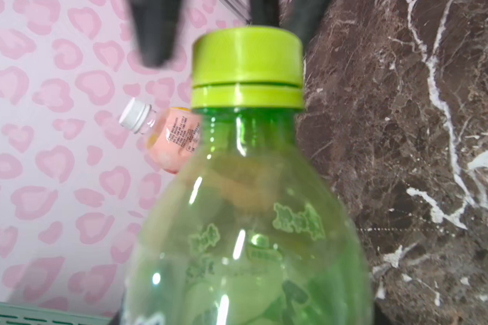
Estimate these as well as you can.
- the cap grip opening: 1.7 centimeters.
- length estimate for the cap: 2.7 centimeters.
